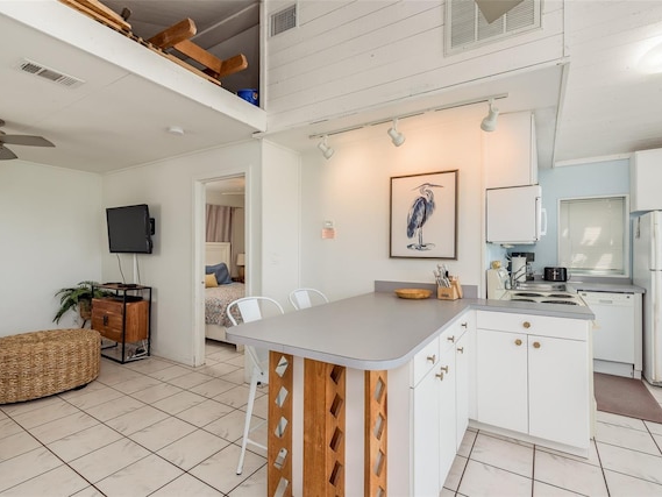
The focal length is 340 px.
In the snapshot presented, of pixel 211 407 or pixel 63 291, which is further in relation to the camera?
pixel 63 291

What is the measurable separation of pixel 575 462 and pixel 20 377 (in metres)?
4.20

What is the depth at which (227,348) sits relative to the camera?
4455mm

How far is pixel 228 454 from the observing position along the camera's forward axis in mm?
2161

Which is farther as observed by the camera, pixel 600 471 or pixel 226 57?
pixel 226 57

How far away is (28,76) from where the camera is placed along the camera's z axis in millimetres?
2132

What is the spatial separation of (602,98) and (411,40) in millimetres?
1677

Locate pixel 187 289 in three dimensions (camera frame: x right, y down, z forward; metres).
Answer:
(-1.63, 0.46, 3.83)

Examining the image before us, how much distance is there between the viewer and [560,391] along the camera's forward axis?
2.09m

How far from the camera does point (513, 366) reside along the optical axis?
2215 mm

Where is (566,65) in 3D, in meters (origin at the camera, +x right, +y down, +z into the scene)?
(1.33, -1.03, 1.89)

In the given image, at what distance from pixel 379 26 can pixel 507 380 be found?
2.63 metres

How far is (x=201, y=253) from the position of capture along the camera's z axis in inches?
150

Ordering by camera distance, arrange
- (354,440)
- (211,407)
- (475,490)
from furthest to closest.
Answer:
(211,407) > (475,490) > (354,440)

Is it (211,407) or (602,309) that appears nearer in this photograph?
(211,407)

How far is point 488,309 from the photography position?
2.30 meters

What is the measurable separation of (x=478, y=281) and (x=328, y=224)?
1537 mm

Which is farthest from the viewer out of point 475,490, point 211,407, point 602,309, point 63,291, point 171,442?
point 63,291

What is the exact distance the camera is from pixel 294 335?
1541 millimetres

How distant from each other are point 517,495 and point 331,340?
1.38 m

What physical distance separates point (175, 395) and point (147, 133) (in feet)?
8.05

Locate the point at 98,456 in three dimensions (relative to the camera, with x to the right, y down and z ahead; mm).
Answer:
(-1484, 1328, 2139)

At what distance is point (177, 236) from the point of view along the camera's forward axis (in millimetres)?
3936
